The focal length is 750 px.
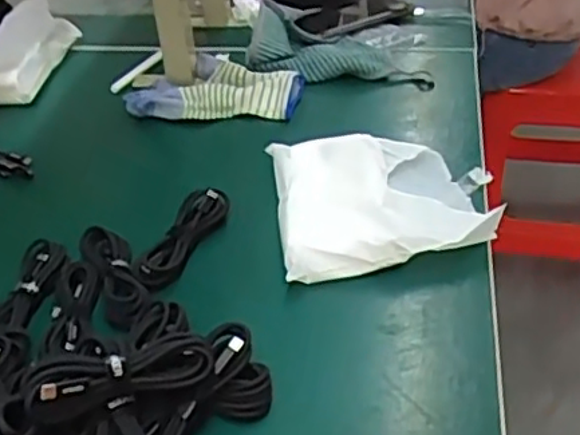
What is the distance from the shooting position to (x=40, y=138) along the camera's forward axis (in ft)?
2.551

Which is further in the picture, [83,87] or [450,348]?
[83,87]

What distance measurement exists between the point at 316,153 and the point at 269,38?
0.265 metres

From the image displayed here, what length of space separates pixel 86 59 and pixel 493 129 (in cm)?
110.4

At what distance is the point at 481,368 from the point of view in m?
0.488

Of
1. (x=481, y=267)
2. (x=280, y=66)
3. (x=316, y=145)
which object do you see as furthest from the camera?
(x=280, y=66)

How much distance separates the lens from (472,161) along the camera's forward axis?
696mm

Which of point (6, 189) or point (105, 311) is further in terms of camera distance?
point (6, 189)

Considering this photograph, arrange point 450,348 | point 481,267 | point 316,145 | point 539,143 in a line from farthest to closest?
point 539,143
point 316,145
point 481,267
point 450,348

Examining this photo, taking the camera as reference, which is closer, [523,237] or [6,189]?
[6,189]

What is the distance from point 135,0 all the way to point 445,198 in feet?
2.411

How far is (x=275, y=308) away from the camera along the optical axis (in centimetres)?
55.5

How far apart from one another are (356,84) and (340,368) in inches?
16.53

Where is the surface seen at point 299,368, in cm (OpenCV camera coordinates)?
(0.6, 10.1, 50.4)

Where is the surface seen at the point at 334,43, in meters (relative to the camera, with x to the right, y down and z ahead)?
(0.053, -0.208, 0.892)

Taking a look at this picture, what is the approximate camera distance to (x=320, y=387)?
0.498 meters

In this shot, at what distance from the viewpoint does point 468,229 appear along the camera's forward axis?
59.6 centimetres

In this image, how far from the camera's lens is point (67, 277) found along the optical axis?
0.585 meters

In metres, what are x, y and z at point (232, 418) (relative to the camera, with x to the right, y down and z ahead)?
(-0.036, 0.128, 0.483)

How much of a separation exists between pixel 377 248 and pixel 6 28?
554 millimetres

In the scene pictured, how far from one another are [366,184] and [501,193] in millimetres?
1480

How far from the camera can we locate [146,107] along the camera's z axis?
2.581 ft

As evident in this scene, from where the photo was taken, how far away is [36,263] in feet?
1.973
